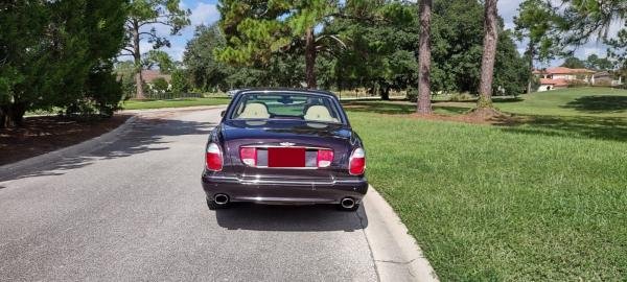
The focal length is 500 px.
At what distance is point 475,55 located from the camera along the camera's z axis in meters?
51.5

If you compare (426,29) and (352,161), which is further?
(426,29)

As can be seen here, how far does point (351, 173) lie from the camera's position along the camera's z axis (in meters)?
5.12

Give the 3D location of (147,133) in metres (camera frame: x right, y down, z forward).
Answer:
(-5.33, -0.25, 16.19)

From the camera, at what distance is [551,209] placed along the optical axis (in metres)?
5.67

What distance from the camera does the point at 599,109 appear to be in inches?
1623

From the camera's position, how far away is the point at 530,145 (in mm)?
11383

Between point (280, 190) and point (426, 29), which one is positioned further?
point (426, 29)

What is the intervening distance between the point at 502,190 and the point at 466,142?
18.4 feet

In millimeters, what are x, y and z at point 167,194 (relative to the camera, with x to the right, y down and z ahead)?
(-2008, 741, 6934)

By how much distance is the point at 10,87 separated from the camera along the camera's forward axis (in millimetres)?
9188

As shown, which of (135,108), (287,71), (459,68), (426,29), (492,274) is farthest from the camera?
(287,71)

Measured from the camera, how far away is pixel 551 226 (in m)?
5.02

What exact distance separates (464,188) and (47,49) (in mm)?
9963

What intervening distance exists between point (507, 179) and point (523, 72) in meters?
61.0

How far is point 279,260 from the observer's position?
446 centimetres

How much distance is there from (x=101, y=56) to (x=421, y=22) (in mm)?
13600

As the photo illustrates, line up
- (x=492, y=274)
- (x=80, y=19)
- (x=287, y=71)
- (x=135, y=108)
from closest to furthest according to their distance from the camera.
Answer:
(x=492, y=274) < (x=80, y=19) < (x=135, y=108) < (x=287, y=71)

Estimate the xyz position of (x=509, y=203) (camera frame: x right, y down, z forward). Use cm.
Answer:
(232, 74, 596)

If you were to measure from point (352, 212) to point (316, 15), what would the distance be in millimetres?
20506

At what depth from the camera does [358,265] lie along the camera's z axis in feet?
14.3

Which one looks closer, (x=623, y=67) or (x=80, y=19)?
(x=80, y=19)

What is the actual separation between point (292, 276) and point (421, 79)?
20.0 metres
